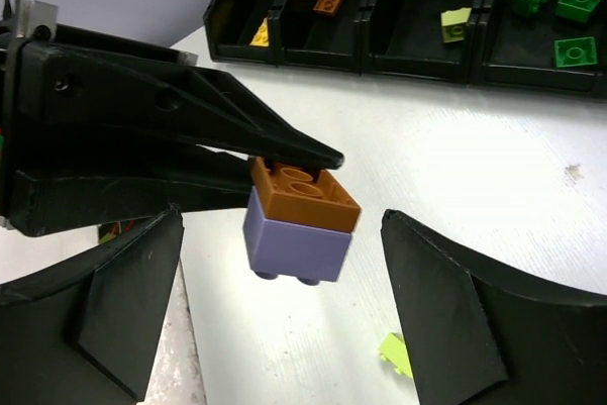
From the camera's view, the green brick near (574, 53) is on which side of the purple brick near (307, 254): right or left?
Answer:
right
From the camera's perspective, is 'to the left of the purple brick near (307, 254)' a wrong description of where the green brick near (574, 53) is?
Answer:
yes
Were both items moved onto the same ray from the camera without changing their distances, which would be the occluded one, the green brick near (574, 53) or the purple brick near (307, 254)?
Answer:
the green brick
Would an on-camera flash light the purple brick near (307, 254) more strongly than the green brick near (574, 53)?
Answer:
yes
